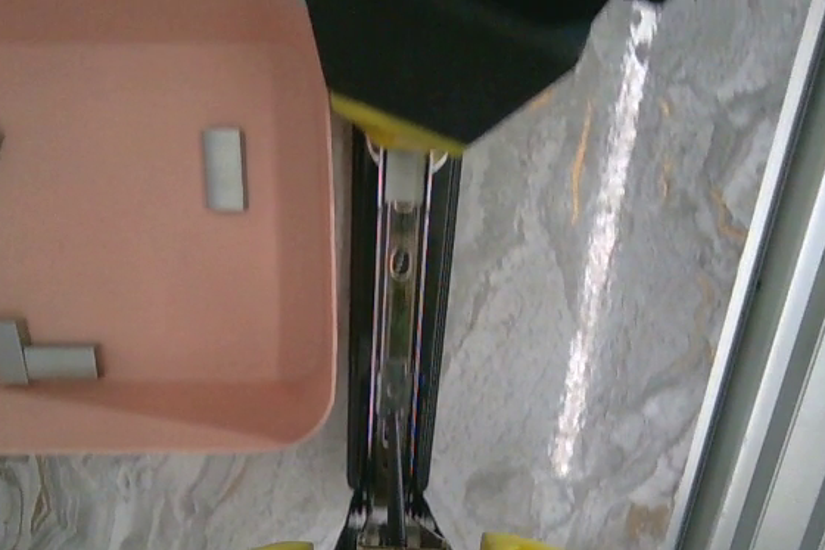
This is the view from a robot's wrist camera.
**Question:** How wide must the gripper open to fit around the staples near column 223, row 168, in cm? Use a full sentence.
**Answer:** The estimated width of the staples near column 223, row 168 is 1.3 centimetres.

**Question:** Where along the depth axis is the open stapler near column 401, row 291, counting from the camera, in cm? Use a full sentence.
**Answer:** The open stapler near column 401, row 291 has a depth from the camera of 19.3 centimetres.

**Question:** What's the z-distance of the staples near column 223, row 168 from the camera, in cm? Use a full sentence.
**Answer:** Measured from the camera, the staples near column 223, row 168 is 19.1 centimetres away.

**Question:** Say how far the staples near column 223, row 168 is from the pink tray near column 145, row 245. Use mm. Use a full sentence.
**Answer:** The 3D distance between the staples near column 223, row 168 and the pink tray near column 145, row 245 comes to 40 millimetres.

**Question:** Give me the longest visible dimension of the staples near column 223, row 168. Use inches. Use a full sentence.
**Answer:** Lengthwise, the staples near column 223, row 168 comes in at around 1.1 inches.

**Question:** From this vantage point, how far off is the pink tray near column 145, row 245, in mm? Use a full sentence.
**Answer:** In camera coordinates, the pink tray near column 145, row 245 has a depth of 201 millimetres.

